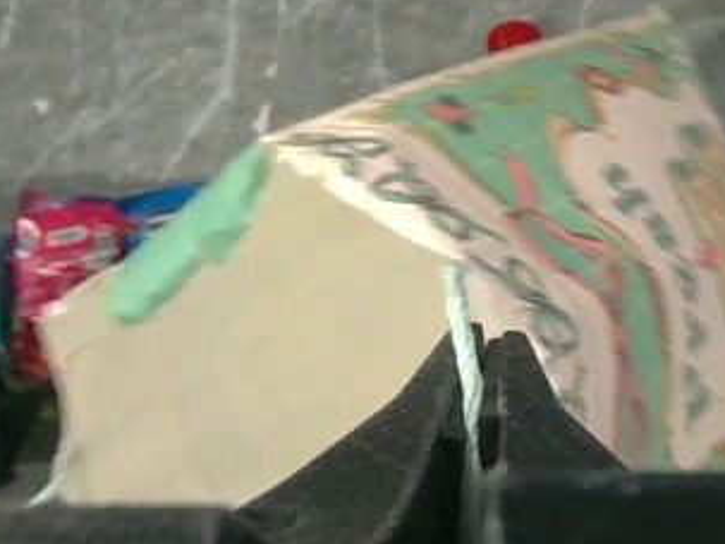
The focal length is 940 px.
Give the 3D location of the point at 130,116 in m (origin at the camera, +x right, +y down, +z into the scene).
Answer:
(-0.161, -0.110, 0.696)

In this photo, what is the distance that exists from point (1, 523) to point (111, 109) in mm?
695

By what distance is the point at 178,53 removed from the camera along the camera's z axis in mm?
693

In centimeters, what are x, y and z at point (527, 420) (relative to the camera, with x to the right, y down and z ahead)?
(1.9, 1.7, 10.6)

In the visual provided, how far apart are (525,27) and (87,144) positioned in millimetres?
326

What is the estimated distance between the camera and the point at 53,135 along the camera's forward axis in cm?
71.5

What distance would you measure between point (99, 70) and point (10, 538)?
71.5 cm

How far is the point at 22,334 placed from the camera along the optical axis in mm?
597

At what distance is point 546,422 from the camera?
0.349ft

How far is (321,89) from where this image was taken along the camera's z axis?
64.4 centimetres

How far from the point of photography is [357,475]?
0.091m

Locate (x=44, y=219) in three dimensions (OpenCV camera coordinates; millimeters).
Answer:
(-190, -33, 611)

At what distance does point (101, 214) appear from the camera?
59.0 cm

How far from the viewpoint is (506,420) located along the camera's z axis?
10.6 centimetres

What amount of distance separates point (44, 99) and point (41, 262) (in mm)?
175

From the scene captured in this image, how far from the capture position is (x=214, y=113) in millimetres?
671
